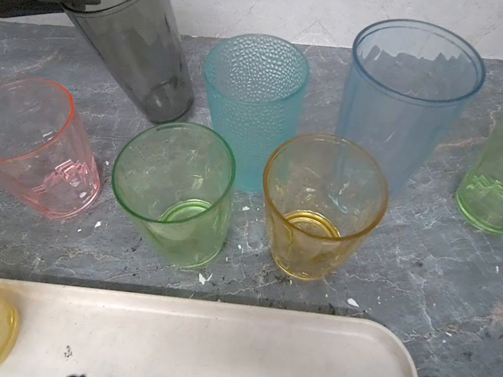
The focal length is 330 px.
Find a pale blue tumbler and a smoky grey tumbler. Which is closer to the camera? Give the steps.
Pale blue tumbler: at (381, 114), depth ~ 21.2 cm
Smoky grey tumbler: at (128, 26), depth ~ 26.3 cm
Comparison: 21.2 < 26.3
Closer: pale blue tumbler
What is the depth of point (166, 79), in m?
0.32
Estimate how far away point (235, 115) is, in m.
0.24
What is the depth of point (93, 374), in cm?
23.8
